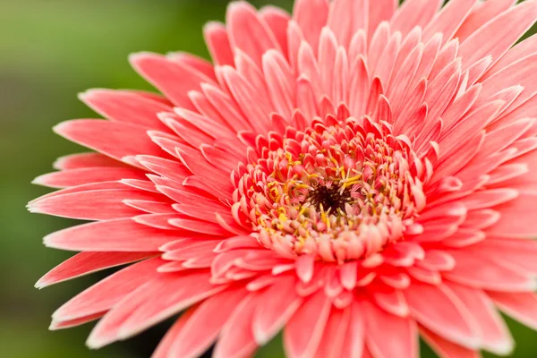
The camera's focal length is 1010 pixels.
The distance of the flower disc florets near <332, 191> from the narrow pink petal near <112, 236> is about 4.8 cm.
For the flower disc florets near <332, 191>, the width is 3.4 cm.
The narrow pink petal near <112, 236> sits 16.6 cm from the camera.
